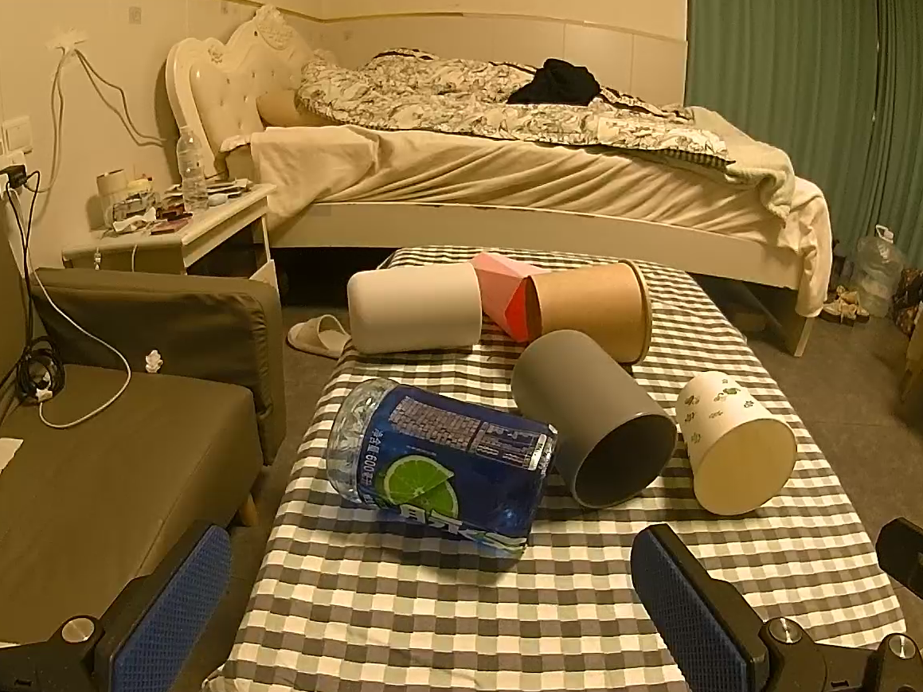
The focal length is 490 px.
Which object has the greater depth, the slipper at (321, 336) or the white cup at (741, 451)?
slipper
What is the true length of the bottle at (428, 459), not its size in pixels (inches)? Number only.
4.2
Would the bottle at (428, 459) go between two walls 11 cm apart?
Yes.
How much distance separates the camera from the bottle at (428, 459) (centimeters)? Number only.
22.7
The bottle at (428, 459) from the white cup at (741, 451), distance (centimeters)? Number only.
17.8
